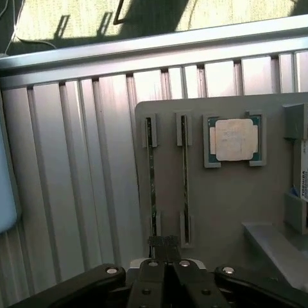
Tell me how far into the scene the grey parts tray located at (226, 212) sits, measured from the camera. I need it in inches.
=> 11.2
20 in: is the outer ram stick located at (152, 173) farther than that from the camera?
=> No
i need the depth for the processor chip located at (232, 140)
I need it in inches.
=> 10.4
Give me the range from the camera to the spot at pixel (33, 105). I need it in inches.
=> 11.8
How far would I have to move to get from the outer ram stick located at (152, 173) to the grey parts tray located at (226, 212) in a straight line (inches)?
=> 3.7
